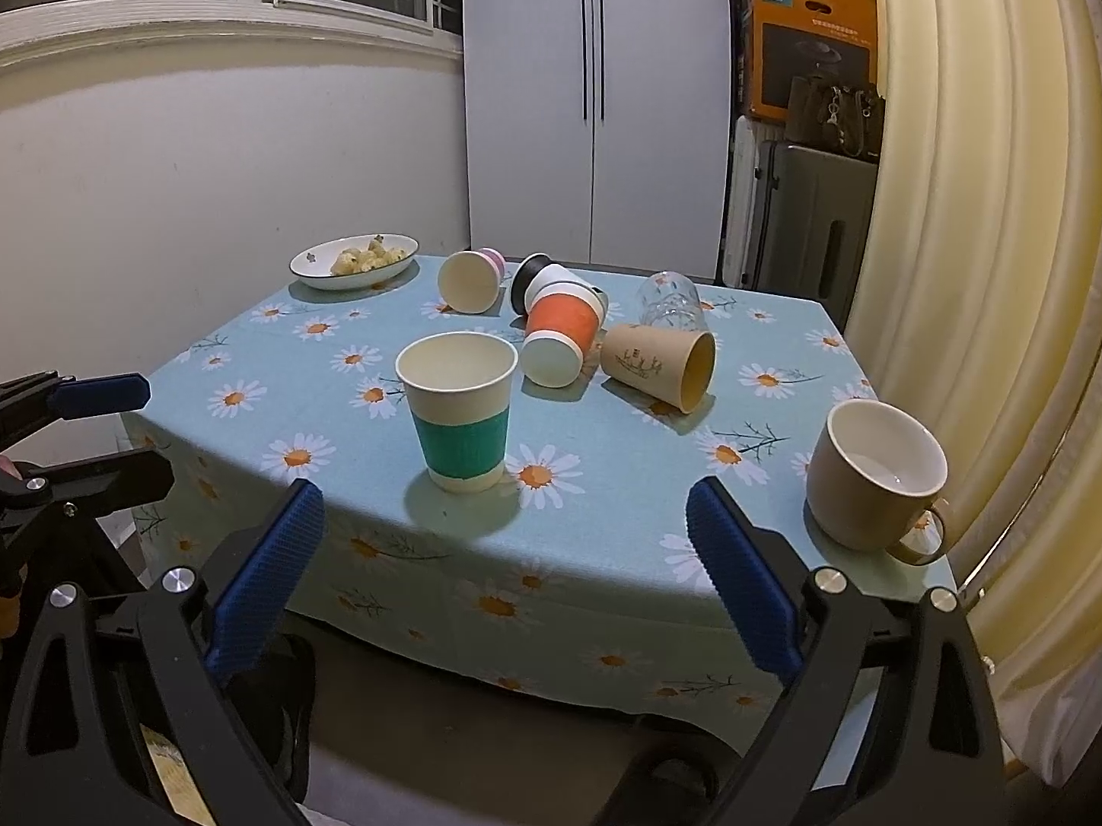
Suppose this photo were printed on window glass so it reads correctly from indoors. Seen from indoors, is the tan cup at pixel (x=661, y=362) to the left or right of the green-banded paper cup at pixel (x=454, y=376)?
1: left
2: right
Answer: 2
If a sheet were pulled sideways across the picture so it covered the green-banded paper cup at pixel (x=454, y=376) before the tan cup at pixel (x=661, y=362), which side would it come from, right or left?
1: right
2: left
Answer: 2
